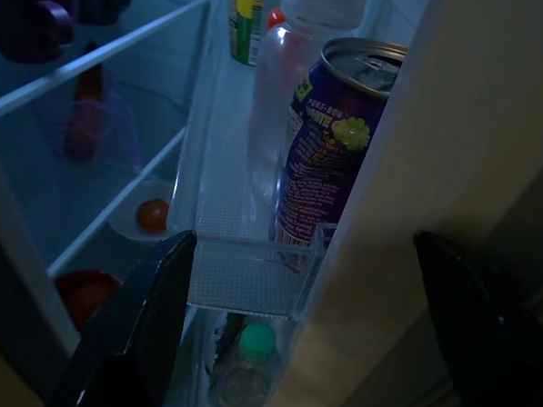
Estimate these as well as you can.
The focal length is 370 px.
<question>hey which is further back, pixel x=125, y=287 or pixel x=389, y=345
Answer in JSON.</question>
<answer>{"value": "pixel x=389, y=345"}</answer>
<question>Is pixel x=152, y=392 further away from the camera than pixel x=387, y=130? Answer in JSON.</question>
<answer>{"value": false}</answer>
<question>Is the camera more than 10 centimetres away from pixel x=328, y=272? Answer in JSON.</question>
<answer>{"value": true}</answer>
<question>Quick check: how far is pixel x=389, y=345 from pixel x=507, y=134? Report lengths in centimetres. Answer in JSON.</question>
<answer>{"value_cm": 9.1}</answer>
